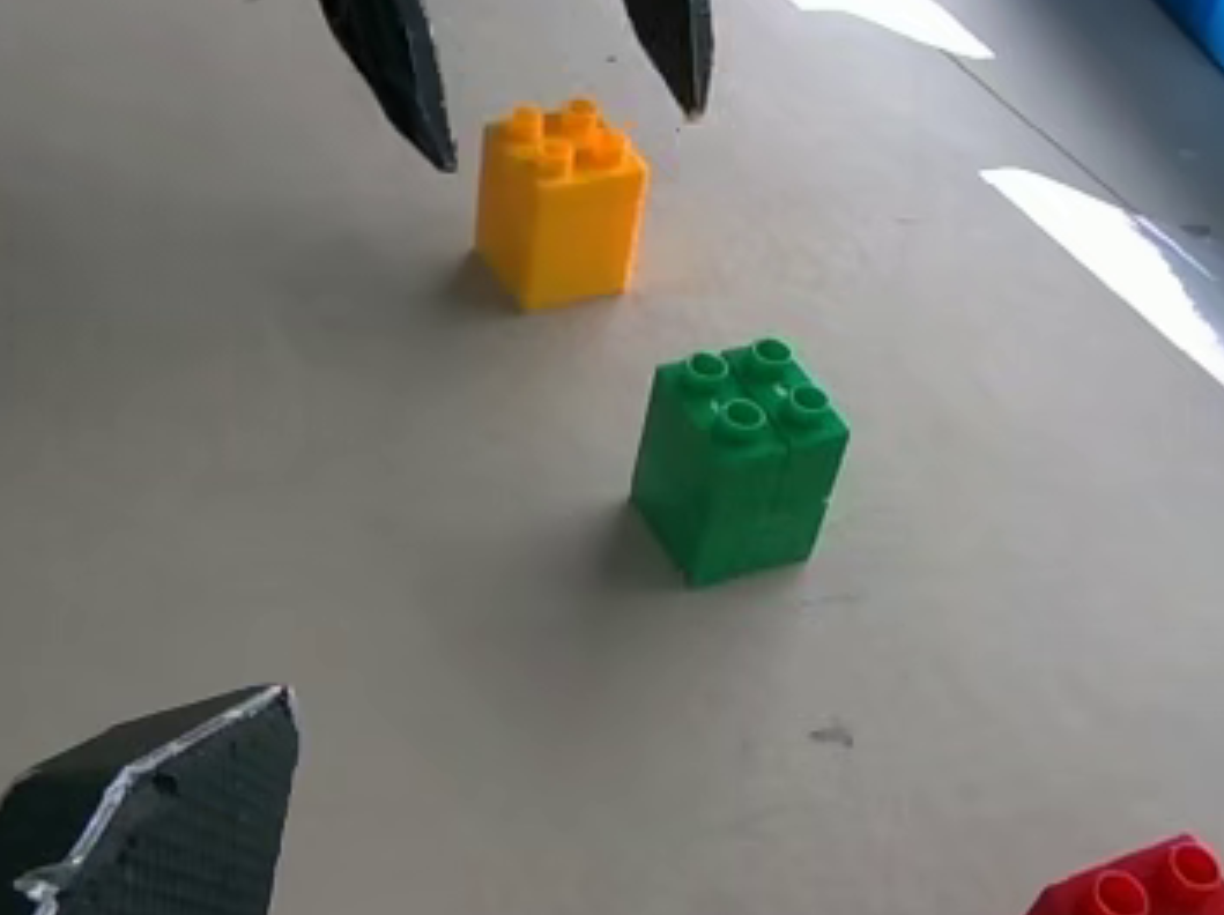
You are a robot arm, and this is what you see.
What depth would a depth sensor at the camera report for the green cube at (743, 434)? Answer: 26 cm
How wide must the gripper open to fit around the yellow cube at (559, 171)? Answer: 4 cm
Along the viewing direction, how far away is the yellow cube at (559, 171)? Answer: 31 cm
